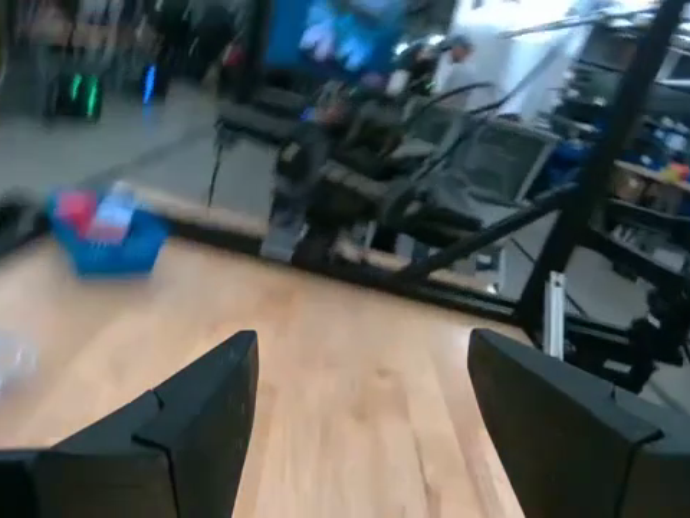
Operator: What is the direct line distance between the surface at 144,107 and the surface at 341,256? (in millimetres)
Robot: 4885 mm
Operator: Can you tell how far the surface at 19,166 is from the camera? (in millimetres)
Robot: 2751 mm
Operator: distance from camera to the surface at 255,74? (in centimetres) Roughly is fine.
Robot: 110 cm
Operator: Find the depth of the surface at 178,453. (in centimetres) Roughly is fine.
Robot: 6 cm
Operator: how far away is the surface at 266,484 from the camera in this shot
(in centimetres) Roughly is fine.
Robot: 36 cm
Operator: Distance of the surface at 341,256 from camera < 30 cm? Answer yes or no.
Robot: no
